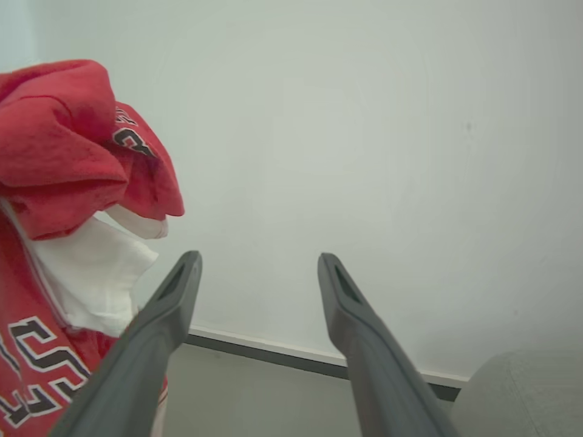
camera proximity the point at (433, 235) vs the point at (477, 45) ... the point at (477, 45)
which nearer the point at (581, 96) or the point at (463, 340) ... the point at (581, 96)
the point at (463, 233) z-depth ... 57.9 centimetres
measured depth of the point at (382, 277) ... 64.5 centimetres
